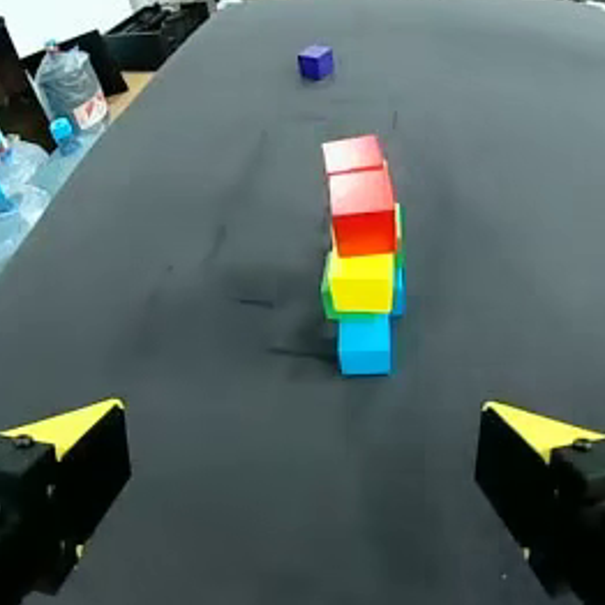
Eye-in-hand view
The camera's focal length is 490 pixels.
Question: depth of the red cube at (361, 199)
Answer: 23.1 centimetres

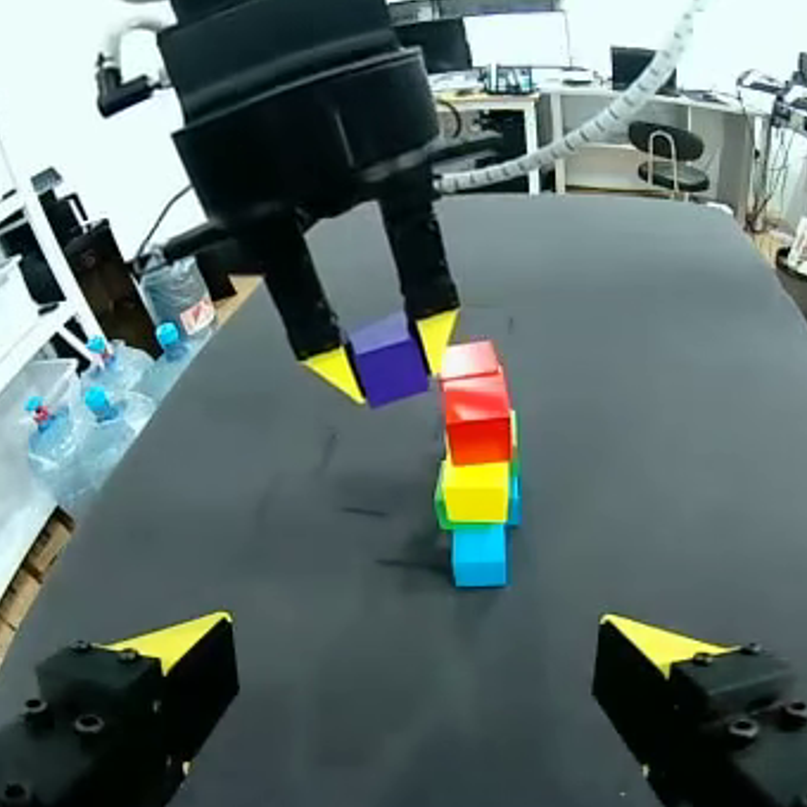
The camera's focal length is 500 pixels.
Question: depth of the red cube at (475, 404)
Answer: 23.2 centimetres

